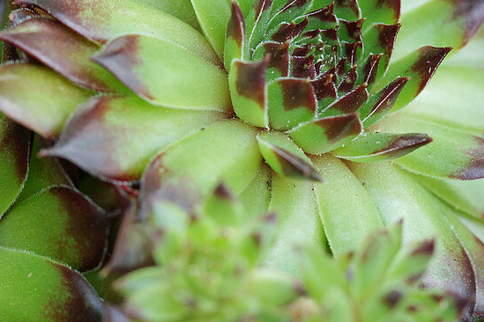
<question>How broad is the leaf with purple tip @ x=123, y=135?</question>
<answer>1.1 centimetres.</answer>
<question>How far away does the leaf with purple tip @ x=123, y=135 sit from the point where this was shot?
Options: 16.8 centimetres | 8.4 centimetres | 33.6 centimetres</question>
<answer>16.8 centimetres</answer>
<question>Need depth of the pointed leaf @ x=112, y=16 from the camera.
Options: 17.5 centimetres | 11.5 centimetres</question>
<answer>17.5 centimetres</answer>
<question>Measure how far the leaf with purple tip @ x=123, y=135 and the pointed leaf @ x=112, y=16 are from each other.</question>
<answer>1.7 centimetres.</answer>
